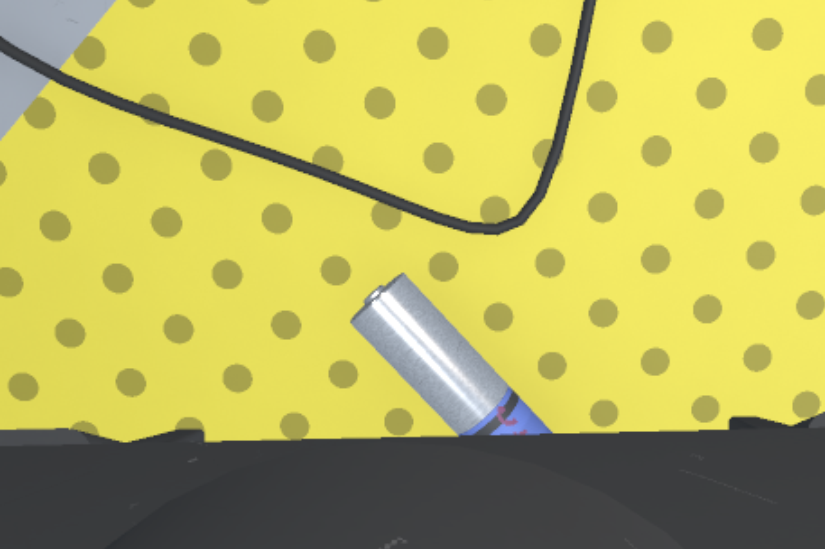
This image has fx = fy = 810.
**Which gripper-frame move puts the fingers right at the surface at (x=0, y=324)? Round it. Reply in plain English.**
In the tool frame, the surface at (x=0, y=324) is offset from the fingertips by 5 in to the left, 1 in up and 2 in forward.

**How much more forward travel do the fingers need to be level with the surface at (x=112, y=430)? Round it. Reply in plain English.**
Counting only the direction the gripper points, the surface at (x=112, y=430) is ahead of the jaw tips by 2 in.

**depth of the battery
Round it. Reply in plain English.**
The camera sees the battery at a depth of 8 in.

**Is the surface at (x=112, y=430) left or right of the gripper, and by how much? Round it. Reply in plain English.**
The left-right offset of the surface at (x=112, y=430) with respect to the end effector is 4 in to the left.

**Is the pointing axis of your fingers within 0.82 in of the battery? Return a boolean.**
True

